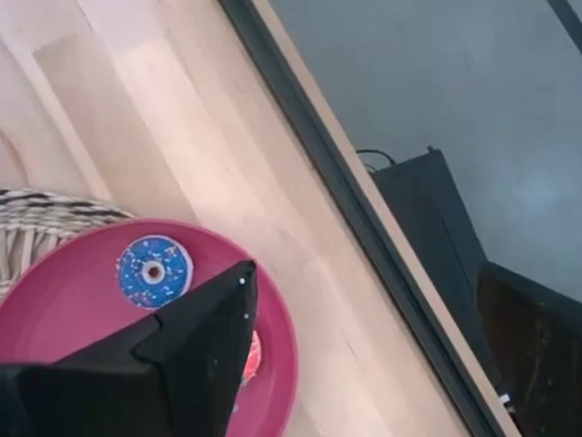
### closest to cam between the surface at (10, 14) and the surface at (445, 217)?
surface at (10, 14)

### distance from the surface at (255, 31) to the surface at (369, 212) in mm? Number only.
175

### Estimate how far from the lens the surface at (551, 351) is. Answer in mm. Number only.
72

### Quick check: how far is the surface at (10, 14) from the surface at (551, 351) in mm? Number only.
417

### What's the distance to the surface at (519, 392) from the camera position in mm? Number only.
84

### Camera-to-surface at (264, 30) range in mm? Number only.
344

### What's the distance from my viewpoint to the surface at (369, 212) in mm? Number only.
323

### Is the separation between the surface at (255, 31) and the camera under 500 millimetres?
yes

